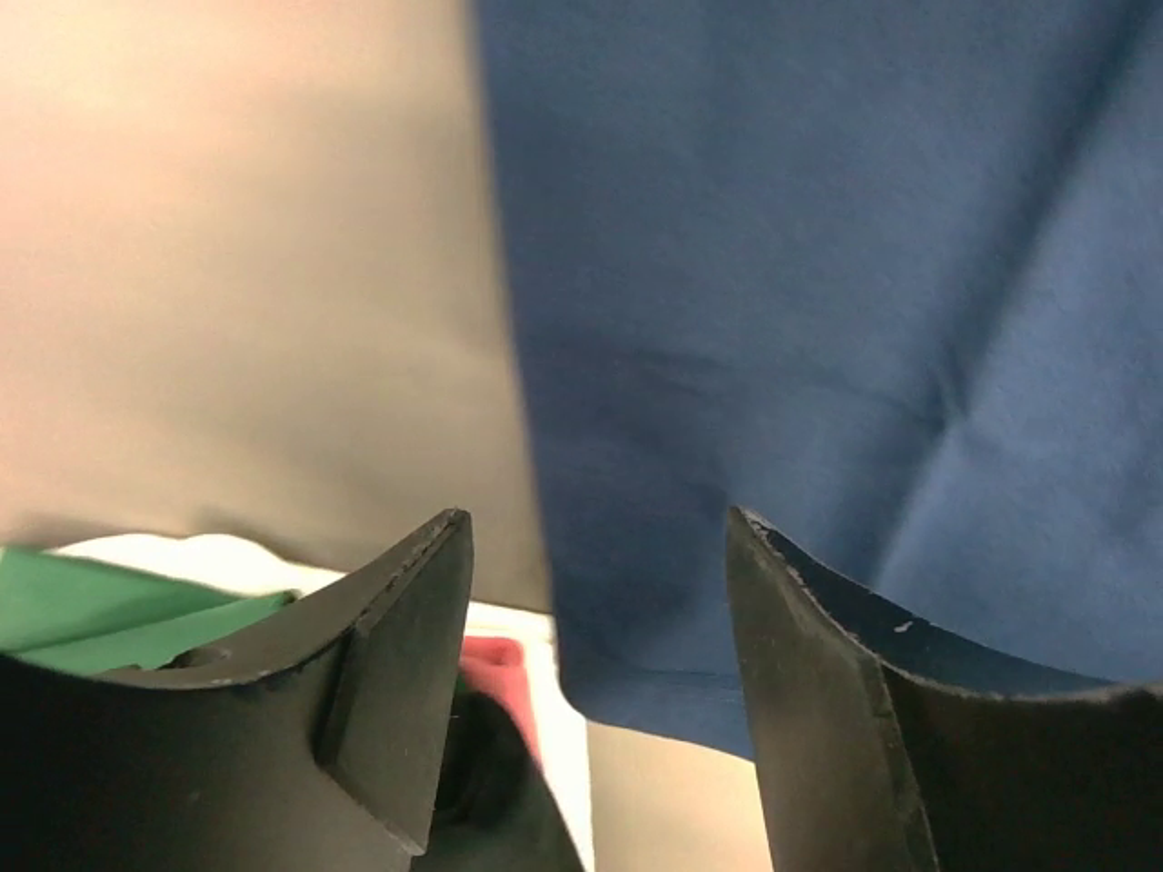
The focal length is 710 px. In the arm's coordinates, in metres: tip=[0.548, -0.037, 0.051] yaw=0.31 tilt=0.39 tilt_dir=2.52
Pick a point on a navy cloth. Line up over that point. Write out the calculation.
Navy cloth: pixel (833, 246)
Spot straight below the gripper: (620, 464)
Error right in the picture: about 0.041 m
Error up in the picture: about 0.055 m
Picture right, in the arm's axes = (cos(yaw), sin(yaw)) = (cos(0.31), sin(0.31)) = (0.952, 0.305)
Picture up, in the arm's axes = (-sin(yaw), cos(yaw)) = (-0.305, 0.952)
Move = error right * picture right + error up * picture up = 0.041 * (0.952, 0.305) + 0.055 * (-0.305, 0.952) = (0.022, 0.065) m
Target = tip + move = (0.548, -0.037) + (0.022, 0.065) = (0.570, 0.028) m
Distance to move = sqrt(0.022^2 + 0.065^2) = 0.069 m
Lined up before the move (within 0.02 m)? 0.069 >= 0.02, so no
